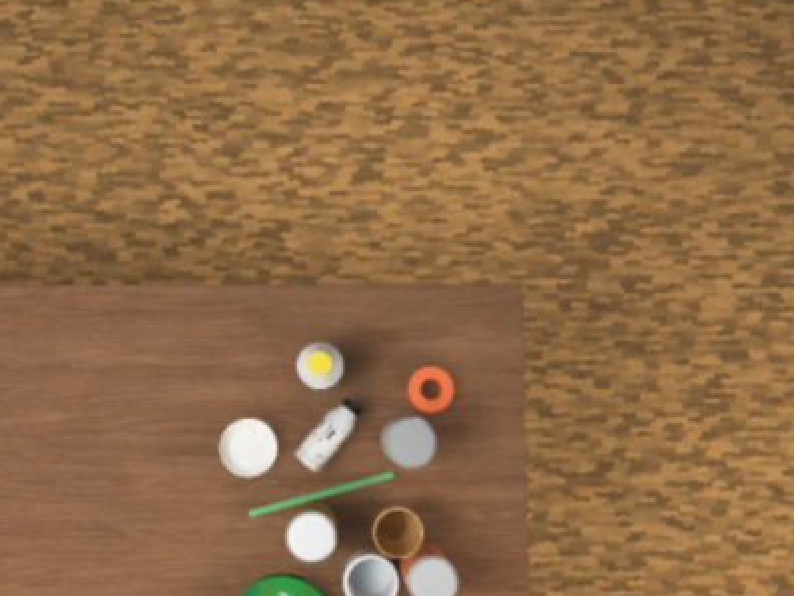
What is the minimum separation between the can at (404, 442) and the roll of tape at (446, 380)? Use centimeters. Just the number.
1.7
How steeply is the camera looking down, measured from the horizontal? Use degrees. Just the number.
80
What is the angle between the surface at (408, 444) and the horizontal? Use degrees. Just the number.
0
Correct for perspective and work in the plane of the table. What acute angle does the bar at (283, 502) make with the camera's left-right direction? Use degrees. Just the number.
16
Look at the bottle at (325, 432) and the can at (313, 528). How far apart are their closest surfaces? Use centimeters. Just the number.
4.2
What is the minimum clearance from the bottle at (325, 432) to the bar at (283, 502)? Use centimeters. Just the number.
2.8
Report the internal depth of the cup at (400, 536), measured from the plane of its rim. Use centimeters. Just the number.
8.7
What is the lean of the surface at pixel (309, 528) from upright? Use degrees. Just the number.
90
